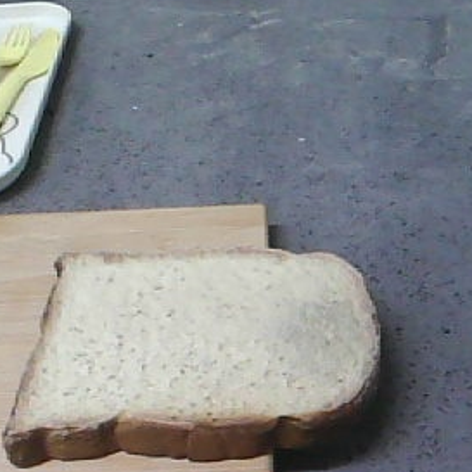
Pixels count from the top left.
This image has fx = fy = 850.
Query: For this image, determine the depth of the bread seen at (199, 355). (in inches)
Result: 12.9 in
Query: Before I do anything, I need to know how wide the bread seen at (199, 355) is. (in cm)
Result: 13.5 cm
